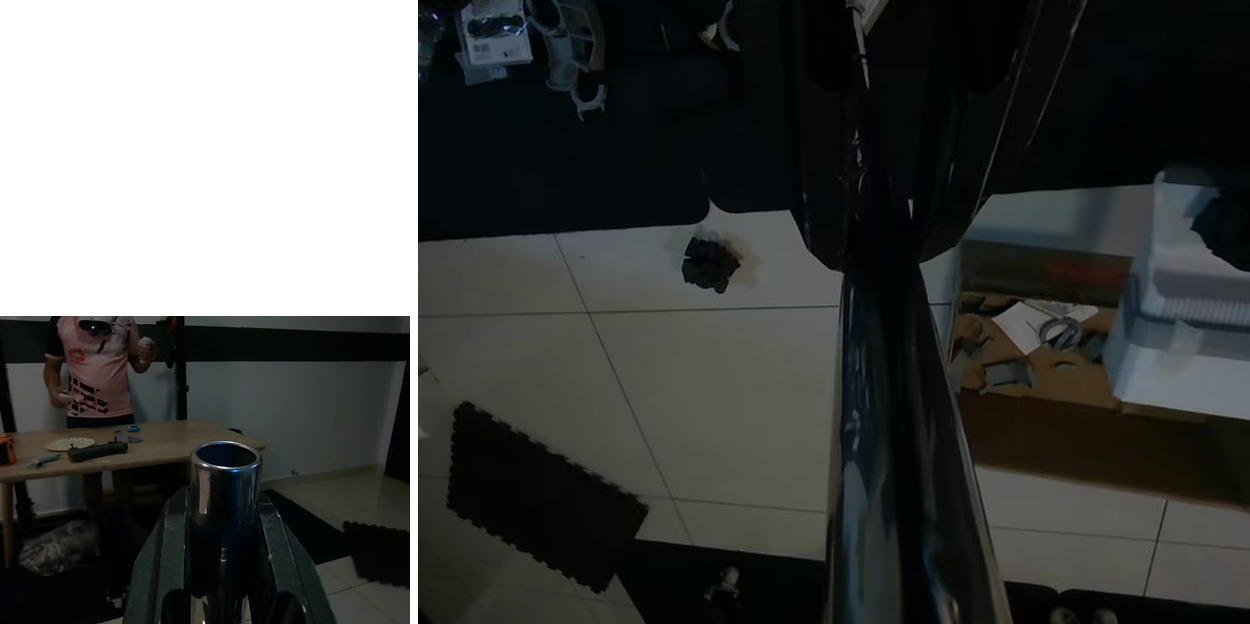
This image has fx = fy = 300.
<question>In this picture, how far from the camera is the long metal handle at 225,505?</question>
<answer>Roughly 7.4 centimetres.</answer>
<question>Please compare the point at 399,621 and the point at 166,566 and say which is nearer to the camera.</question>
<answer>The point at 166,566.</answer>
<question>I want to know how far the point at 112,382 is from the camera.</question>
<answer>Roughly 123.5 centimetres.</answer>
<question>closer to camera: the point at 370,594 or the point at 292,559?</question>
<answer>The point at 292,559.</answer>
